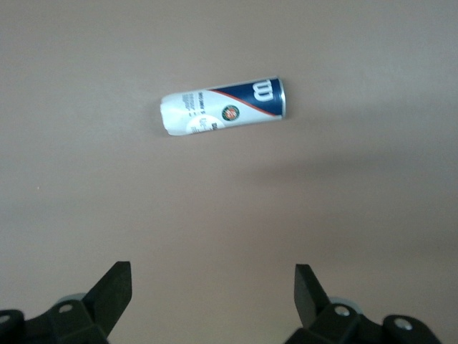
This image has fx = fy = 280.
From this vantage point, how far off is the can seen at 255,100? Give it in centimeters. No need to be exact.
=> 46 cm
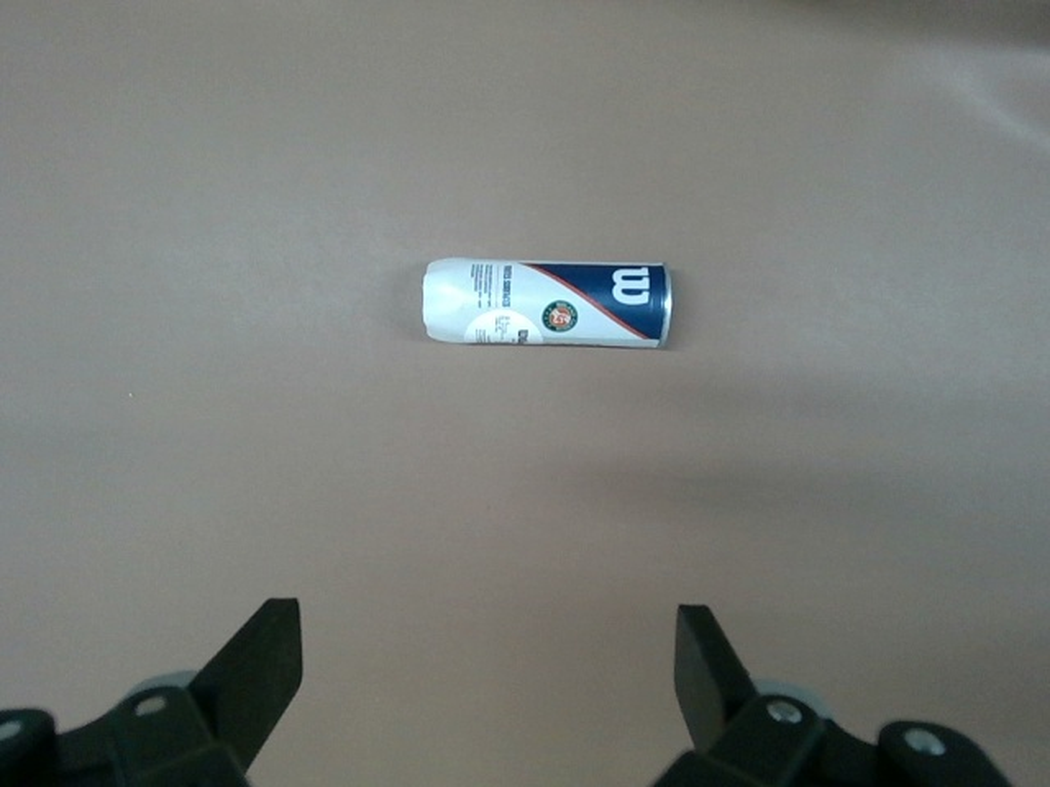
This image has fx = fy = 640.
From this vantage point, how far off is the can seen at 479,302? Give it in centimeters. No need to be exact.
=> 54 cm
